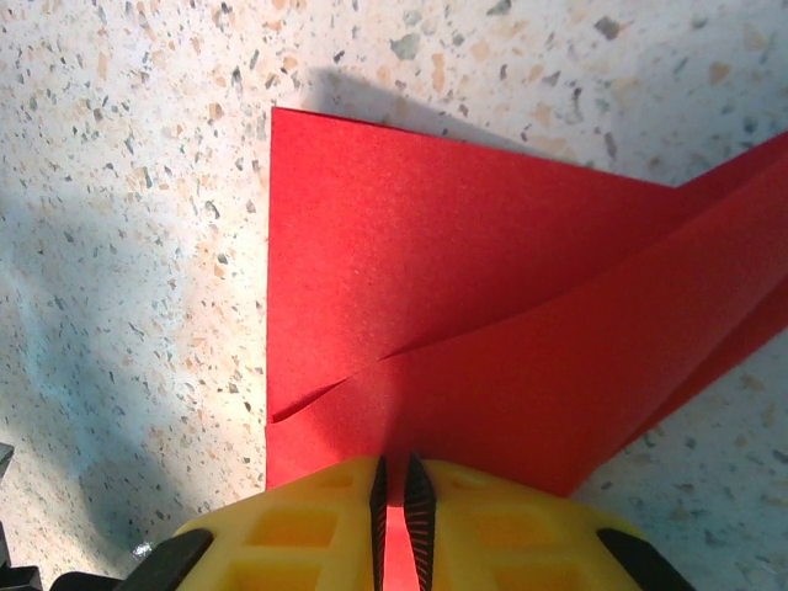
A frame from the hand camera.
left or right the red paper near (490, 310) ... right
